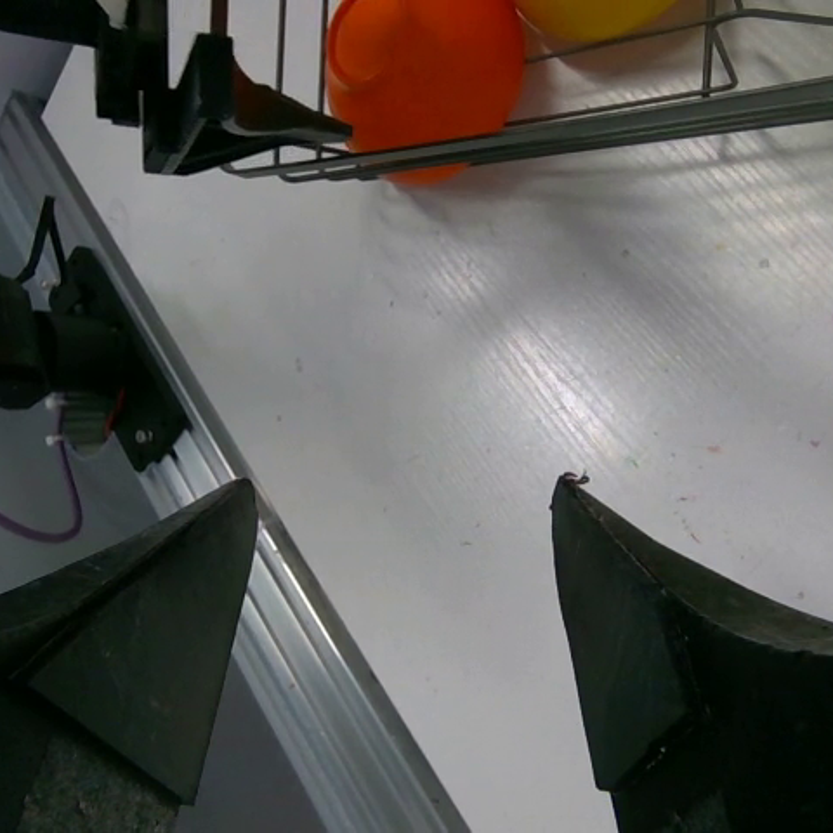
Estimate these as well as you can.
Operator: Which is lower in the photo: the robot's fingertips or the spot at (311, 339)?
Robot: The robot's fingertips
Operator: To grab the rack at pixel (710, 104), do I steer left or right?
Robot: Right
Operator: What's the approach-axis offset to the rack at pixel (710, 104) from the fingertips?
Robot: About 21.1cm
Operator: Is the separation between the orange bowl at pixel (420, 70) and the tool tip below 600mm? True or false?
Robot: True
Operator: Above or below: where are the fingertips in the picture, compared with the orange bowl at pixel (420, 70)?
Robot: Below
